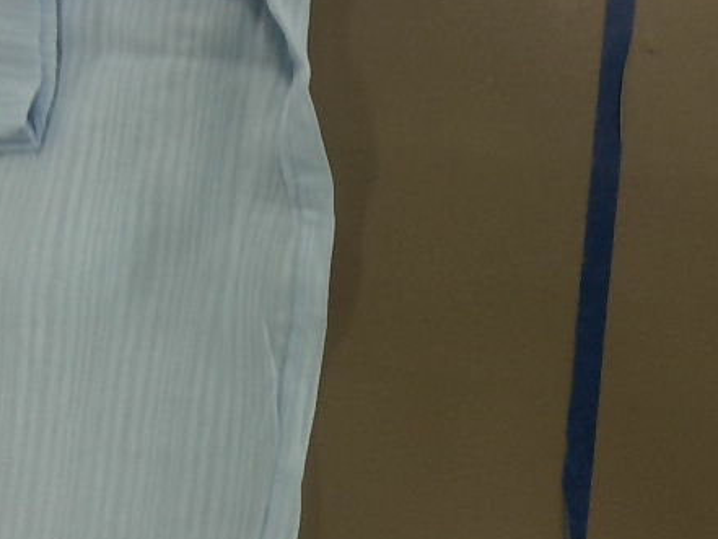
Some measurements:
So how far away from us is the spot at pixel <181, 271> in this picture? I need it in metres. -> 0.275
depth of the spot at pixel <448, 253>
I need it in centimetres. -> 26.6
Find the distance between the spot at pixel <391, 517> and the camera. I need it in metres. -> 0.266
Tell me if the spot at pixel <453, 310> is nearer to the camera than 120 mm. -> no
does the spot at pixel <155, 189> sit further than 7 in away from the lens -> yes
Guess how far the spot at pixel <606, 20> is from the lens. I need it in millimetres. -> 262
